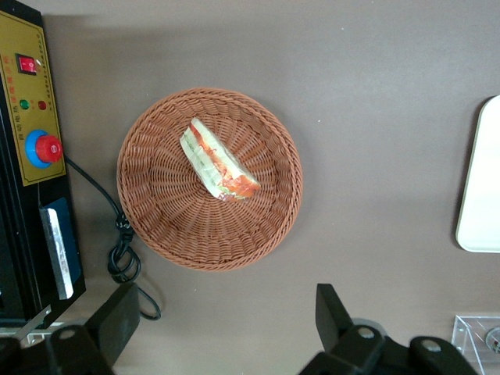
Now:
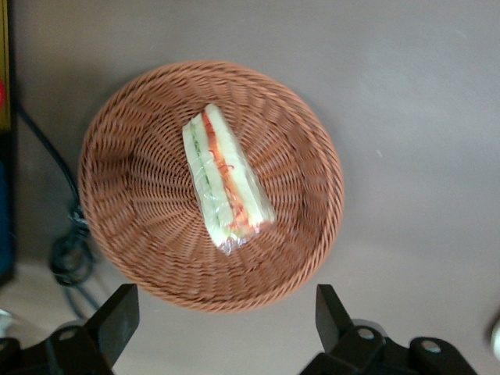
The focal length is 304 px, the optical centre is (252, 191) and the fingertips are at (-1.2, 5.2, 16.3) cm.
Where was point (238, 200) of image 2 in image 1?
[222, 166]
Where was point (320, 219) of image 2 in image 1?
[289, 176]
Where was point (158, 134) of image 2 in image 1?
[164, 150]
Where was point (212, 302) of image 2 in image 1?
[232, 260]
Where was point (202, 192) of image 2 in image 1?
[200, 169]
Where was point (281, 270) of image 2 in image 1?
[275, 222]
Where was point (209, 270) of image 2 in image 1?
[225, 242]
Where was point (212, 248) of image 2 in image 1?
[223, 223]
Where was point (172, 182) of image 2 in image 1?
[181, 181]
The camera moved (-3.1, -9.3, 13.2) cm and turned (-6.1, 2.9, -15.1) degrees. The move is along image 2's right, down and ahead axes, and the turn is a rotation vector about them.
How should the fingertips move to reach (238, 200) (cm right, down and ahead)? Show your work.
In image 1: (222, 166)
Lens distortion: small
With the camera's turn undone = (222, 166) rotated by (6.1, -2.9, 15.1) degrees = (218, 124)
Disparity in y = 124 − 200 = -76 px
Pixels from centre = 124 − 191 = -67 px
Depth = (focal length × move down − pixels from centre × move ahead) ÷ disparity = (304 × (-9.3) − (-67) × 13.2) ÷ (-76) = (-2827.2 − (-884.4)) ÷ (-76) = -1942.8 ÷ (-76) = 25.6 cm
Right of the camera = (x − centre x) × depth ÷ focal length = (238 − 252) × 25.6 ÷ 304 = -1.2 cm
Down from the camera = (y − centre y) × depth ÷ focal length = (200 − 191) × 25.6 ÷ 304 = 0.8 cm
Offset = (right, down, depth) − fingertips = (-1.2, 0.8, 25.6) − (-1.2, 5.2, 16.3) = (0.0, -4.4, 9.3) cm
Between the fingers? no
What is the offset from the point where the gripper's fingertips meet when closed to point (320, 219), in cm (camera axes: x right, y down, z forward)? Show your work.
In image 1: (289, 176)
Lens distortion: small
With the camera's turn undone = (289, 176) rotated by (6.1, -2.9, 15.1) degrees = (281, 152)
Disparity in y = 152 − 219 = -67 px
Pixels from centre = 152 − 191 = -39 px
Depth = (focal length × move down − pixels from centre × move ahead) ÷ disparity = (304 × (-9.3) − (-39) × 13.2) ÷ (-67) = (-2827.2 − (-514.8)) ÷ (-67) = -2312.4 ÷ (-67) = 34.5 cm
Right of the camera = (x − centre x) × depth ÷ focal length = (320 − 252) × 34.5 ÷ 304 = 7.7 cm
Down from the camera = (y − centre y) × depth ÷ focal length = (219 − 191) × 34.5 ÷ 304 = 3.2 cm
Offset = (right, down, depth) − fingertips = (7.7, 3.2, 34.5) − (-1.2, 5.2, 16.3) = (8.9, -2.0, 18.2) cm
Between the fingers? no
